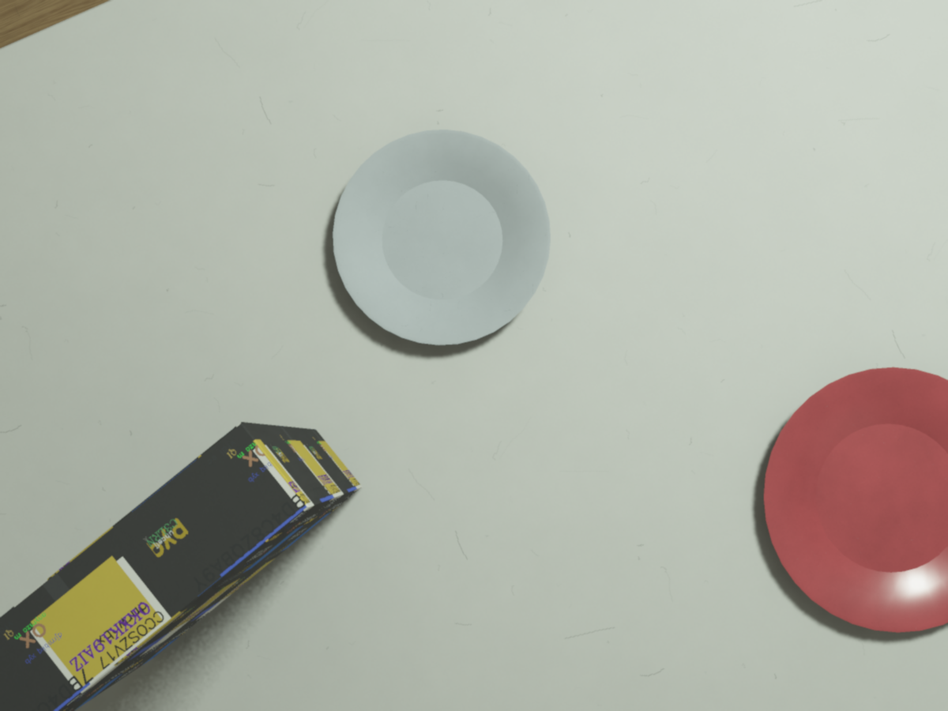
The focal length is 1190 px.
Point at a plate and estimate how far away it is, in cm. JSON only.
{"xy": [442, 237], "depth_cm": 89.8}
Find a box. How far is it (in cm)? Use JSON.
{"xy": [167, 564], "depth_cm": 59.5}
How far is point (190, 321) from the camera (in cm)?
89.7
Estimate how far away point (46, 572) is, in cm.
88.3
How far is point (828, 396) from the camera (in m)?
0.878
